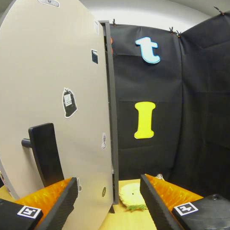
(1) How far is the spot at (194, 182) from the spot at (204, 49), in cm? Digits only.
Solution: 111.0
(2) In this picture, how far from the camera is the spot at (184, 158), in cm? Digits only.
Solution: 96.9
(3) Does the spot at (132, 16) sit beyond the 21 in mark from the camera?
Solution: yes
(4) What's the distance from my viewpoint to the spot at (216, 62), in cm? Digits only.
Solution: 63.8
